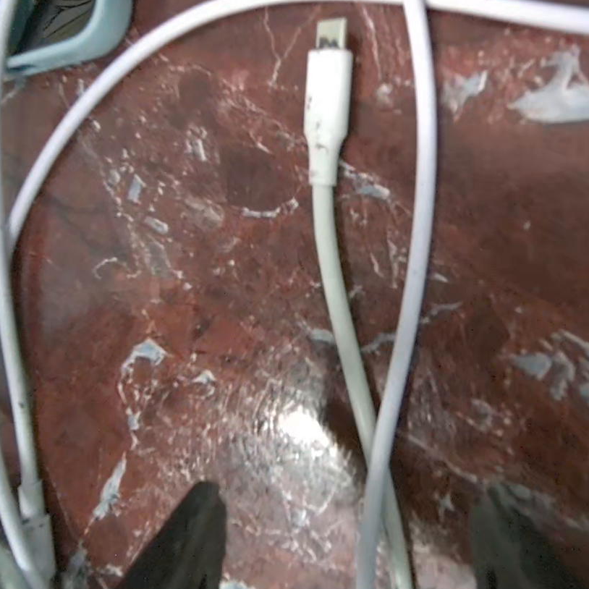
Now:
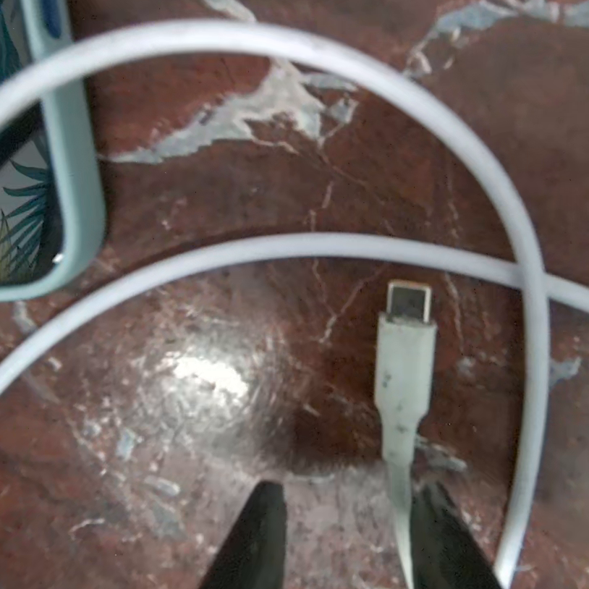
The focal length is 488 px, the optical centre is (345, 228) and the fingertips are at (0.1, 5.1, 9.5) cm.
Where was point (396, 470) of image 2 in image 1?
[319, 190]
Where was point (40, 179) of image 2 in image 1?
out of view
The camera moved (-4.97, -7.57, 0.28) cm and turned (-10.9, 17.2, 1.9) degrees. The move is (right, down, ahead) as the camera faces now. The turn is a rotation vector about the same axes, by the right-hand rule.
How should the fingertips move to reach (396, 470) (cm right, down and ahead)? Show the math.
In image 1: (319, 190)
Lens distortion: small
With the camera's turn undone = (319, 190) rotated by (10.9, -17.2, -1.9) degrees = (158, 91)
Disparity in y = 91 − 470 = -379 px
Pixels from centre = 91 − 228 = -137 px
Depth = (focal length × move down − pixels from centre × move ahead) ÷ disparity = (488 × (-7.57) − (-137) × 0.28) ÷ (-379) = (-3694.16 − (-38.36)) ÷ (-379) = -3655.8 ÷ (-379) = 9.6 cm
Right of the camera ≈ 1.0 cm
Down from the camera ≈ 4.5 cm
From the fingertips = (right, down, depth) − fingertips = (1.0, 4.5, 9.6) − (0.1, 5.1, 9.5) = (0.9, -0.6, 0.1) cm
Would the fingertips close on that exact spot? yes
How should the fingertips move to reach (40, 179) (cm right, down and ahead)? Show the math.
In image 1: out of view, so can't triangulate
Depth ≈ 8.6 cm
Right of the camera = (x − centre x) × depth ÷ focal length = (40 − 345) × 8.6 ÷ 488 = -5.4 cm
Down from the camera = (y − centre y) × depth ÷ focal length = (179 − 228) × 8.6 ÷ 488 = -0.9 cm
From the fingertips = (right, down, depth) − fingertips = (-5.4, -0.9, 8.6) − (0.1, 5.1, 9.5) = (-5.5, -6.0, -0.9) cm
Would the fingertips close on that exact spot? no
